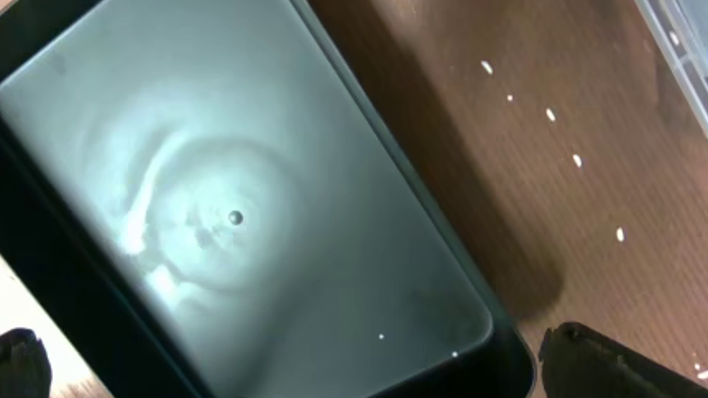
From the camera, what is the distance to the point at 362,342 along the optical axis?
291 mm

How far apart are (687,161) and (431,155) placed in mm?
114

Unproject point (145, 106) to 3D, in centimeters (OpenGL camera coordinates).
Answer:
(-10.4, 4.6, -25.3)

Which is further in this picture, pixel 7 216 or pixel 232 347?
pixel 232 347

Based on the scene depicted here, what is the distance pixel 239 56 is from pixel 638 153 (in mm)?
189

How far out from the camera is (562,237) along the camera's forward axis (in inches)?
10.73

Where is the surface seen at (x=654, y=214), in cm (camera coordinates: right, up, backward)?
(13.9, -0.7, -26.7)

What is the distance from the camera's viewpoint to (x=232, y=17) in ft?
0.785

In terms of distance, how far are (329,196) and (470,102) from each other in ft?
0.262

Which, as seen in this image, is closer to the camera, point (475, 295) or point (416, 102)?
point (416, 102)

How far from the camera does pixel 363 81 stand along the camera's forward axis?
0.251 m

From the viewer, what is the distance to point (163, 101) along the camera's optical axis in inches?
9.94

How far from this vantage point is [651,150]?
10.15 inches

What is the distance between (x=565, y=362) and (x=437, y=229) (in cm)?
17.7

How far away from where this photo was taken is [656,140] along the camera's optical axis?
256 millimetres

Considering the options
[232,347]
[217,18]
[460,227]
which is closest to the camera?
[217,18]

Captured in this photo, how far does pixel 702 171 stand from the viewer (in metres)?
0.260

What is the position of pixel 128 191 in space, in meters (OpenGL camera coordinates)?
(-0.118, 0.004, -0.268)

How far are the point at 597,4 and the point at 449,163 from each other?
0.304 feet

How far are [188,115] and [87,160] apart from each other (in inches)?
2.41

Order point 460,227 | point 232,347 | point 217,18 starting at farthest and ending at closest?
point 232,347 > point 460,227 > point 217,18

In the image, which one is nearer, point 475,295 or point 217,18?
point 217,18

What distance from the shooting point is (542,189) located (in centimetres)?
26.5
